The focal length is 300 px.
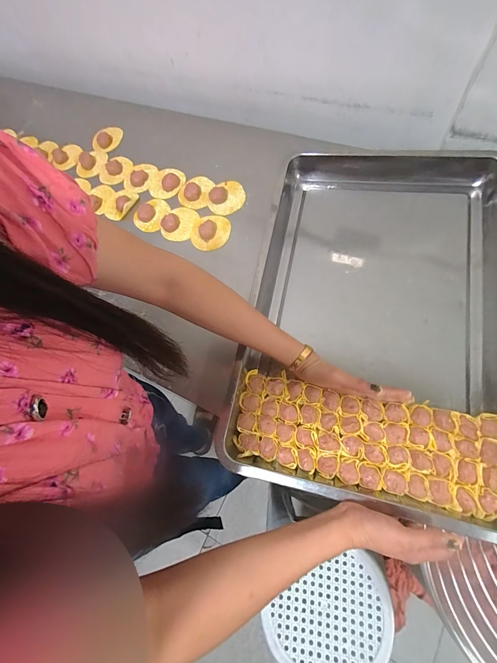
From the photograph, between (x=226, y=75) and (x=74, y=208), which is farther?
(x=226, y=75)

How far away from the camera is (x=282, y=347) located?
1.349 ft

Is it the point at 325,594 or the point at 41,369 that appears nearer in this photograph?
the point at 41,369

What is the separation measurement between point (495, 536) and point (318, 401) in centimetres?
24.4

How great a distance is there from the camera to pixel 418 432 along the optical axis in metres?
0.406

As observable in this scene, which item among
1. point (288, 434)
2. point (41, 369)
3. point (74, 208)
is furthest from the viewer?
point (288, 434)

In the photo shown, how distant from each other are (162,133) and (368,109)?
0.485 m

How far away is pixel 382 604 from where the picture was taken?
61.3 cm

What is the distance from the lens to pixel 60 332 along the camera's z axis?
21.4 cm

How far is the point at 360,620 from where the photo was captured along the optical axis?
0.613m

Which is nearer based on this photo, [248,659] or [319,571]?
[319,571]

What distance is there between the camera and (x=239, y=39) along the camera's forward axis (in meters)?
0.595

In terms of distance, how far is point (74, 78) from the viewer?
827 mm

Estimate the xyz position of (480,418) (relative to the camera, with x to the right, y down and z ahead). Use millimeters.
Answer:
(310, 116, 400)

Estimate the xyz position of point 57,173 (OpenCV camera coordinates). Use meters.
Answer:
(-0.150, -0.124, 0.235)

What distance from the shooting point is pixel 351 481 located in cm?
40.2

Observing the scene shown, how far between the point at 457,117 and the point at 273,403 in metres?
0.571

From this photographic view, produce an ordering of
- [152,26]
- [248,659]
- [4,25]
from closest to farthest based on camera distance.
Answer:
[152,26] < [4,25] < [248,659]

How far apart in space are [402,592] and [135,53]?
67.08 inches

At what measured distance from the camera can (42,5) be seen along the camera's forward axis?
2.288 ft

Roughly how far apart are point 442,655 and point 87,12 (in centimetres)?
203.0

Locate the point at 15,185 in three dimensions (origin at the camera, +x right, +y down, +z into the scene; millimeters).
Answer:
(-167, -104, 215)

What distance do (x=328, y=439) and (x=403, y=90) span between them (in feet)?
2.012
